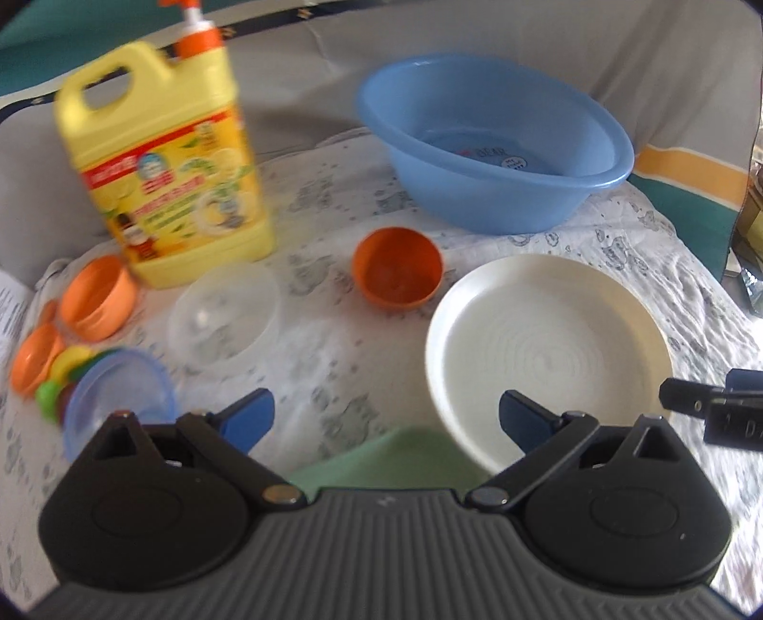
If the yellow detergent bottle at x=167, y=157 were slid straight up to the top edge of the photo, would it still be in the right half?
no
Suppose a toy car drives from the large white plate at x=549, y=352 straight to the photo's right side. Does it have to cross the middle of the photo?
no
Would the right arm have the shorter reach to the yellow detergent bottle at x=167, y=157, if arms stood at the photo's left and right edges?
no
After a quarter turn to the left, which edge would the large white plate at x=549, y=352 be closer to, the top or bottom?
top
